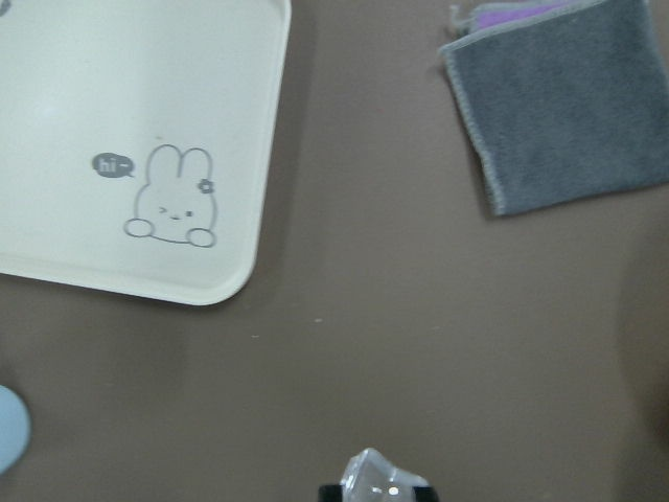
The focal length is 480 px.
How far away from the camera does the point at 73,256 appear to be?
318mm

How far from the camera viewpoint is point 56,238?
1.047 feet

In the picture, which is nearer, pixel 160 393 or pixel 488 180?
pixel 488 180

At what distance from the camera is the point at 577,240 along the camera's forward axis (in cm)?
30.3

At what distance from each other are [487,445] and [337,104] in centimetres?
23.6

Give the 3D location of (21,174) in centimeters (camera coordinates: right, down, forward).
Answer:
(-21.0, -5.0, 32.1)

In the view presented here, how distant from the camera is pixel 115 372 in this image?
31.6 cm

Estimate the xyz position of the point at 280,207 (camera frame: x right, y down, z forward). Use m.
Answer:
(-0.036, -0.027, 0.312)

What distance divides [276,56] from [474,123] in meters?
0.13

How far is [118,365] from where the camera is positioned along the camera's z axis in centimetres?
31.6

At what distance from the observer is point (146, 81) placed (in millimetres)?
318

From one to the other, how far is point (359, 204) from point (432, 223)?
0.158ft

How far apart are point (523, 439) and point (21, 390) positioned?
0.33 metres

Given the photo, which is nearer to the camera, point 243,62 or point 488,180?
point 488,180

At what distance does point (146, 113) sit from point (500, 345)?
273 mm

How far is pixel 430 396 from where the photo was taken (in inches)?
12.02

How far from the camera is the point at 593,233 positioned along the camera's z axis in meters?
0.30

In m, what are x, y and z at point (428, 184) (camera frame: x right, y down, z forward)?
(0.059, -0.041, 0.308)

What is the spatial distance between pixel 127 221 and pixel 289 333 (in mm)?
129

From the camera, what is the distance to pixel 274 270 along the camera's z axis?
12.27 inches
